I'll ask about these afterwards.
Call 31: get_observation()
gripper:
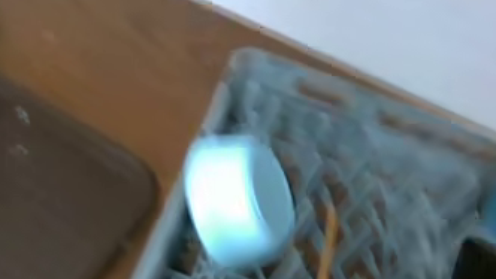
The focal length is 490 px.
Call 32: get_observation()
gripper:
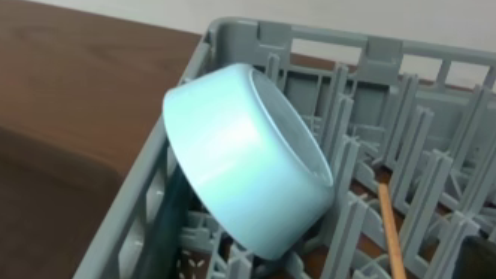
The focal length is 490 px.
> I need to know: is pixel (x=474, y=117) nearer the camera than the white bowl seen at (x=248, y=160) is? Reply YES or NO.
NO
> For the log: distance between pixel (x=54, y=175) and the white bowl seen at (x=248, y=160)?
Roughly 19.8cm.
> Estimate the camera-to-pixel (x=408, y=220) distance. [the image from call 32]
Depth: 32.5cm.
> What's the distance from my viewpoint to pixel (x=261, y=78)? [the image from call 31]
Estimated at 54.2cm.
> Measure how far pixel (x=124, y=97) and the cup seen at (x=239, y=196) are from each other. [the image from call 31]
Roughly 25.6cm in a straight line.
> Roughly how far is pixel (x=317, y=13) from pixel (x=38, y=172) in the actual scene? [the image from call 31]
Estimated: 42.5cm.
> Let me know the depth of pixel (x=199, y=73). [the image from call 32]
34.4cm.
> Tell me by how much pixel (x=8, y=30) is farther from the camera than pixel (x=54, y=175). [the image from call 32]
It's 21.9cm deeper.
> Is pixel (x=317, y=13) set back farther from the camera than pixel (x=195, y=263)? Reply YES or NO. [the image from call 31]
YES
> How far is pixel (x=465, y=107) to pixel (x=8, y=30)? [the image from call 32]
About 52.9cm, straight-line.
